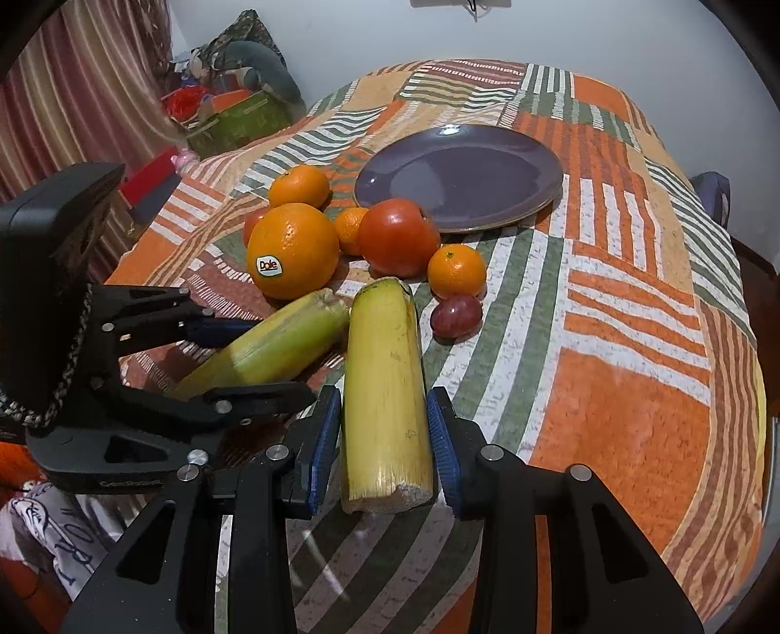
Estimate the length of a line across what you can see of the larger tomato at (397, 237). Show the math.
Real size ≈ 4.6 cm
Edge pixels: (379, 271), (416, 204)
Size in the image = √((416 - 379)² + (271 - 204)²) = 77 px
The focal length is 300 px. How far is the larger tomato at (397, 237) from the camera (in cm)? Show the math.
Distance = focal length · real size / size in the image = 300 · 4.6 / 77 = 17.9 cm
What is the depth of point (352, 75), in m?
1.102
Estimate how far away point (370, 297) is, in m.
0.146
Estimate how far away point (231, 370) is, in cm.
13.4
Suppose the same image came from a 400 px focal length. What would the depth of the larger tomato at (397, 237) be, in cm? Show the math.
Distance = focal length · real size / size in the image = 400 · 4.6 / 77 = 23.9 cm
